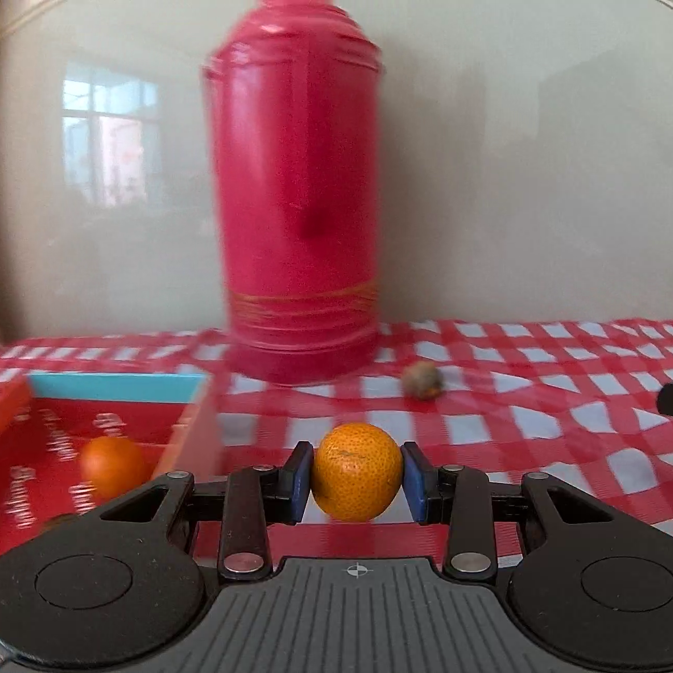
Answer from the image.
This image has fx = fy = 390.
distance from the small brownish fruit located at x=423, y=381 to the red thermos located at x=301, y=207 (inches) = 6.1
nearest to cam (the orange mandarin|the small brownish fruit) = orange mandarin
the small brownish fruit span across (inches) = 1.3
